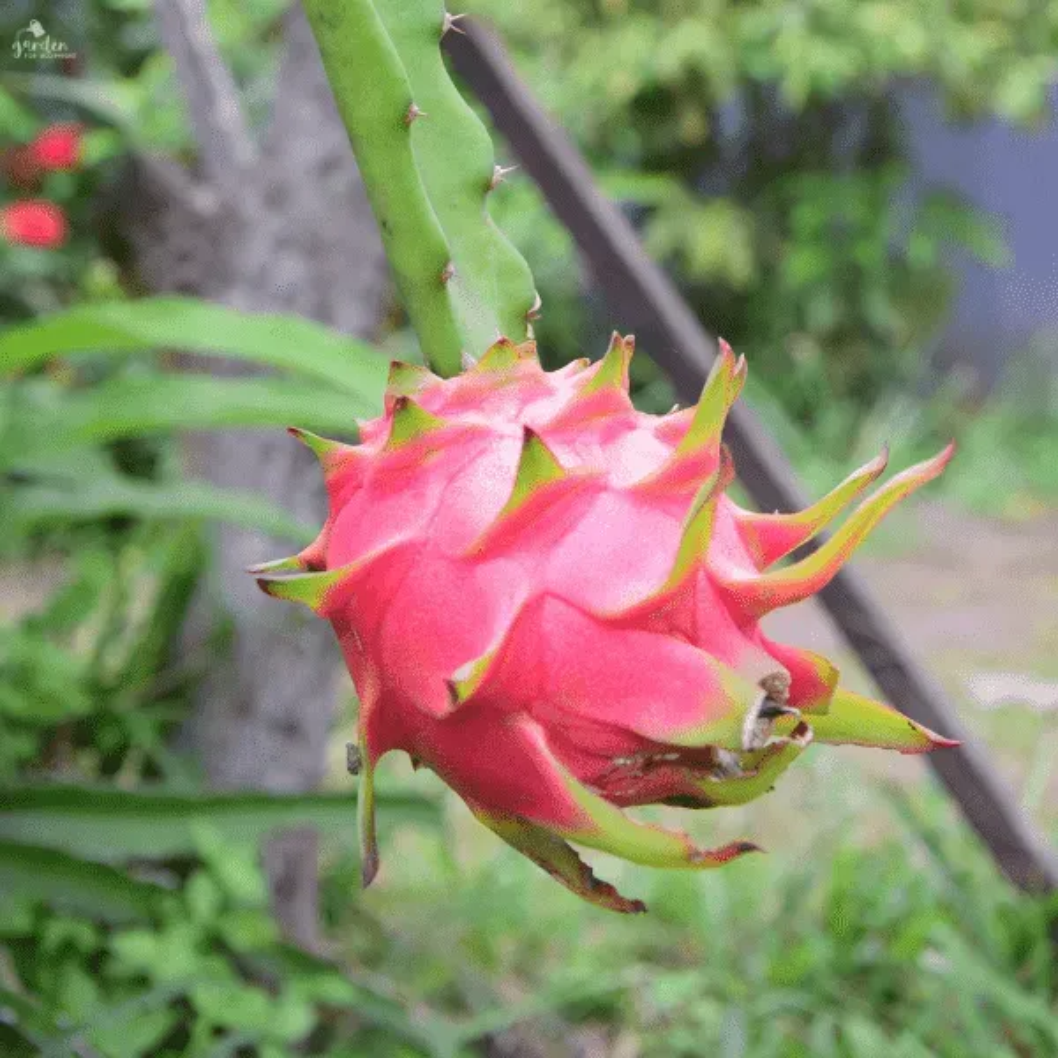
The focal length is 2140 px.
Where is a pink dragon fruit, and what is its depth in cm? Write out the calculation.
Location: (573, 605)
Endpoints: (293, 431), (933, 748)
Size in the image = sqrt((933 - 293)^2 + (748 - 431)^2) = 714 px
Physical size: about 13.5 cm
Distance = focal length * physical size / size in the image = 2140 * 13.5 / 714 = 40.5 cm
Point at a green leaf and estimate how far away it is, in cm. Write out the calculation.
Location: (170, 409)
Endpoints: (7, 420), (367, 402)
Size in the image = sqrt((367 - 7)^2 + (420 - 402)^2) = 360 px
Physical size: about 16.2 cm
Distance = focal length * physical size / size in the image = 2140 * 16.2 / 360 = 96.3 cm
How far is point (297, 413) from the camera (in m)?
0.92
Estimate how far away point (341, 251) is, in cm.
106.6
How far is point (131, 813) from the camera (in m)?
0.97
